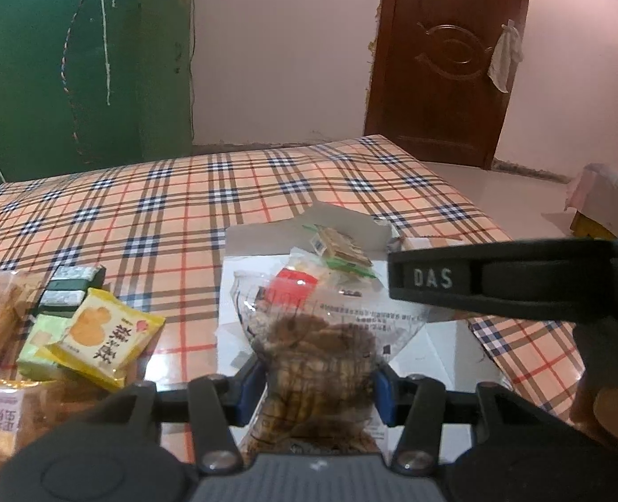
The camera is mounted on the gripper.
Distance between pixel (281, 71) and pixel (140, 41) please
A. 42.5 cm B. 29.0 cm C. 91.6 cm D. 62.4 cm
C.
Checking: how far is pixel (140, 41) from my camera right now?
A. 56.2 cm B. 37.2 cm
A.
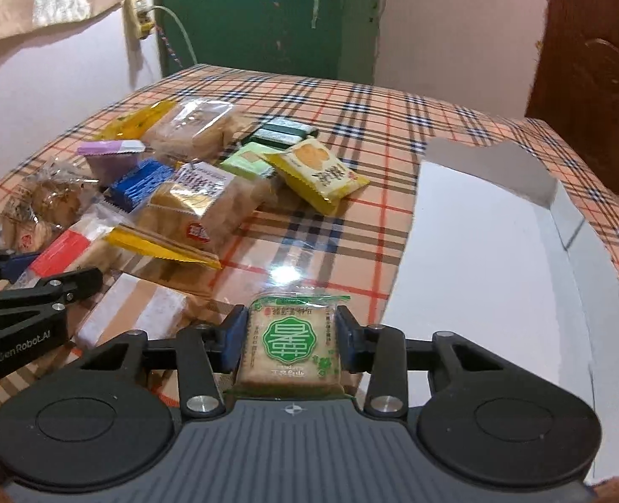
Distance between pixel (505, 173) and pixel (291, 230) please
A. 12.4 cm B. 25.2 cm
B.
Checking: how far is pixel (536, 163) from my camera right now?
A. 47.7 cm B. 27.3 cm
B.
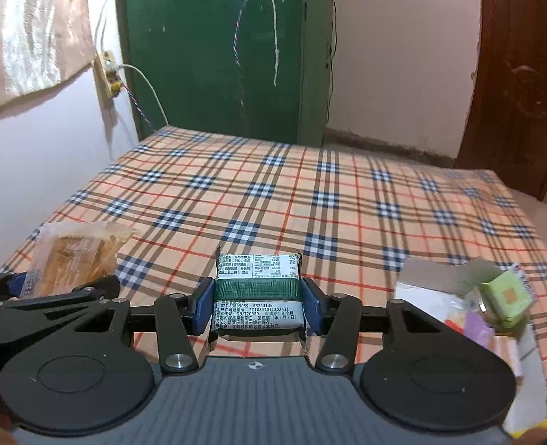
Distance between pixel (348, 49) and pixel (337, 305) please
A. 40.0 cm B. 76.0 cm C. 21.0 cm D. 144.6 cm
D.
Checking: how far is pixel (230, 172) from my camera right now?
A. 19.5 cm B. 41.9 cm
B.
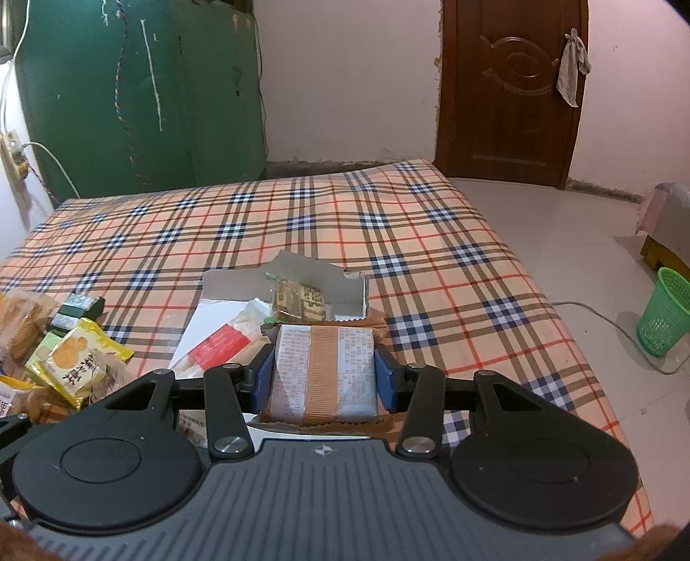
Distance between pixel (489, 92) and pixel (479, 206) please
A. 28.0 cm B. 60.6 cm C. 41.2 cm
B.
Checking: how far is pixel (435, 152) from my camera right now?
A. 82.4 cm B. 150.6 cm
B.
